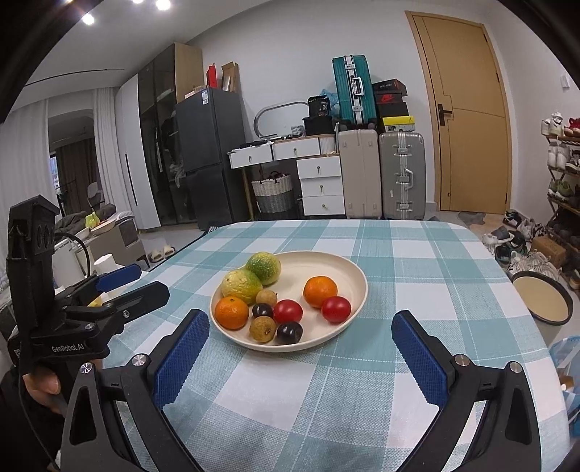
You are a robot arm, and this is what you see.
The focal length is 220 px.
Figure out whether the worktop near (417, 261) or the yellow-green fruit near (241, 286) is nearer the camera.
yellow-green fruit
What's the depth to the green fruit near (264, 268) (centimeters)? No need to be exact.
31
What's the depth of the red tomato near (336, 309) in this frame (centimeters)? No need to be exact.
23
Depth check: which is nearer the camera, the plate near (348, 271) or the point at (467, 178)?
plate near (348, 271)
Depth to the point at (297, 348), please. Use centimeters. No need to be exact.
19
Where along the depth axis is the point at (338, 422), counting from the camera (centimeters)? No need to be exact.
14
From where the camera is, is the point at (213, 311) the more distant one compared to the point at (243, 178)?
No.
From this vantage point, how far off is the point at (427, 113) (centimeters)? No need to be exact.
156
